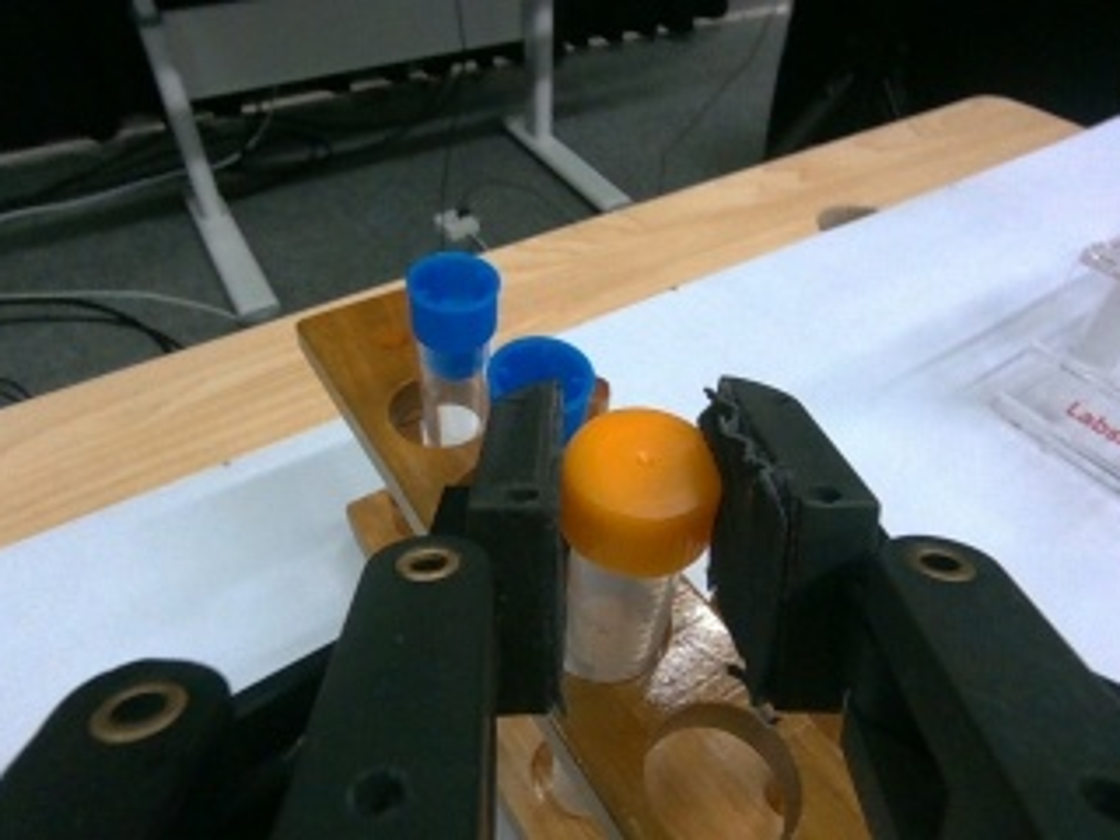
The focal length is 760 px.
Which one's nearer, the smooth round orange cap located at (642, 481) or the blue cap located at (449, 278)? The smooth round orange cap is in front.
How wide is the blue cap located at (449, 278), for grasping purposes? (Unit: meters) roughly 0.015 m
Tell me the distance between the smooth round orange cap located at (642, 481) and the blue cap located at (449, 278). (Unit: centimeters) Roughly 6.6 cm in a straight line.
